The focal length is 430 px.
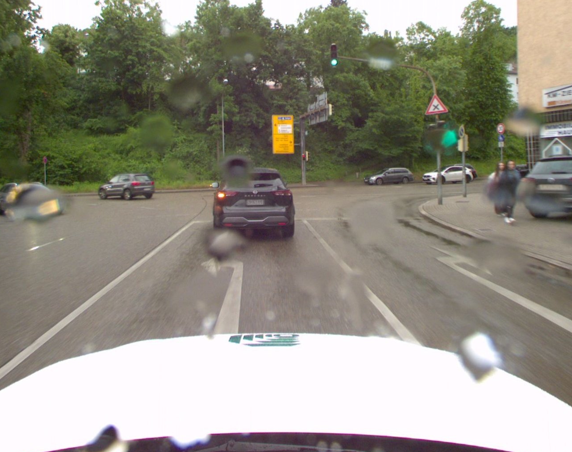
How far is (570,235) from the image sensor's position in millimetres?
9259

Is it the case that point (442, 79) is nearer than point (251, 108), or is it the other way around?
point (251, 108)

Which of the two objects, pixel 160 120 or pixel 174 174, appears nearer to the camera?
pixel 174 174

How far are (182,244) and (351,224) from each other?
5.12m

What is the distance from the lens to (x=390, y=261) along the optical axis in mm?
7487

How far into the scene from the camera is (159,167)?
40919 mm

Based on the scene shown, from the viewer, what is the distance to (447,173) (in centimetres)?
3648

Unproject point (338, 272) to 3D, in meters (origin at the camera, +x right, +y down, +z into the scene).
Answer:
(0.75, 0.65, 6.55)

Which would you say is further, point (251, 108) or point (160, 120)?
point (160, 120)

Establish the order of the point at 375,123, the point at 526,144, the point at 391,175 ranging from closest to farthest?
the point at 526,144 → the point at 391,175 → the point at 375,123

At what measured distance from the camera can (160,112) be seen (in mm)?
47860

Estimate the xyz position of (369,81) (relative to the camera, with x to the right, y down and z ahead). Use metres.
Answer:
(10.09, -17.66, 51.97)

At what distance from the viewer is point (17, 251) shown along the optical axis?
30.7 ft

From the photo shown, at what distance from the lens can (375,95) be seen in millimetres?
50063

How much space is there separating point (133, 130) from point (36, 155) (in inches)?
364

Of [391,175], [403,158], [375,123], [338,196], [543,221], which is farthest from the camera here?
[403,158]

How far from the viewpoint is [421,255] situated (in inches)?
311

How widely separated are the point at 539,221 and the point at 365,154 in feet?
127

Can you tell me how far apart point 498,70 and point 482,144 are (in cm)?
842

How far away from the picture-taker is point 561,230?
9.97 metres

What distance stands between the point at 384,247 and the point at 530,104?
36.7 ft

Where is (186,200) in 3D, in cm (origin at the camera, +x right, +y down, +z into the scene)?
(-603, -156, 2531)

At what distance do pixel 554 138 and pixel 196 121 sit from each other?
43.7 meters
